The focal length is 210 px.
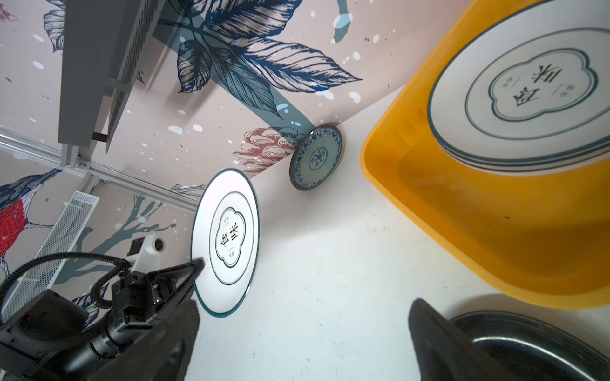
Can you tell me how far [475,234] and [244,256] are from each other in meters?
0.263

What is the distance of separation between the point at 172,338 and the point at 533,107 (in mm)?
328

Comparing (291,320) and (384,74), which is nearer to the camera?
(291,320)

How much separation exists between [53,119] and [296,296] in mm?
716

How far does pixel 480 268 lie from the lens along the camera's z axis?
0.562 feet

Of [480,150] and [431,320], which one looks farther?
[480,150]

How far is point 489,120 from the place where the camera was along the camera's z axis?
234mm

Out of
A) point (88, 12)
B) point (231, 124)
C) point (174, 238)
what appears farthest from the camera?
point (174, 238)

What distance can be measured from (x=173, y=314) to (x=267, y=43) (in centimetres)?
40.3

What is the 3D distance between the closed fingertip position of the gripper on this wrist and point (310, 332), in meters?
0.295

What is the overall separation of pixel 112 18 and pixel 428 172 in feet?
1.249

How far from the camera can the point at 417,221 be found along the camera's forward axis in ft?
0.713

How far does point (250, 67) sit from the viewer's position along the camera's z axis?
0.408 meters

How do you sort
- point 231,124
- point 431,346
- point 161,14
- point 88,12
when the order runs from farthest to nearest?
1. point 231,124
2. point 161,14
3. point 88,12
4. point 431,346

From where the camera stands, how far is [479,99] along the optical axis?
0.816 feet

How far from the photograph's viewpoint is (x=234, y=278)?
26.7 cm

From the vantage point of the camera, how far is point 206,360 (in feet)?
1.637

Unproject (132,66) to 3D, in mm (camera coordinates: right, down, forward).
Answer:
(-201, -133, 251)

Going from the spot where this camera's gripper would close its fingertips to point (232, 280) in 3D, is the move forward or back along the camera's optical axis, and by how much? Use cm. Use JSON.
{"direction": "forward", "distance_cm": 17.5}

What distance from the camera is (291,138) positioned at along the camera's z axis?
553 mm

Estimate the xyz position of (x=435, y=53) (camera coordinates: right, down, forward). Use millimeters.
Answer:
(172, -164, 280)

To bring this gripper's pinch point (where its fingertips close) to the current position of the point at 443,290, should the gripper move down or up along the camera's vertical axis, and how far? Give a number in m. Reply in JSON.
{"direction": "down", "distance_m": 0.058}

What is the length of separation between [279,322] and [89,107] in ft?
1.375

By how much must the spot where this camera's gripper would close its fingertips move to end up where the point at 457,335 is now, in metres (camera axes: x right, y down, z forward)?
(0.052, -0.004, -0.023)

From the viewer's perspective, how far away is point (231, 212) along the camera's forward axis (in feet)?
0.954

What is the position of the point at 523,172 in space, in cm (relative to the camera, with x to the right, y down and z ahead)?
(20.7, -1.3, 20.2)
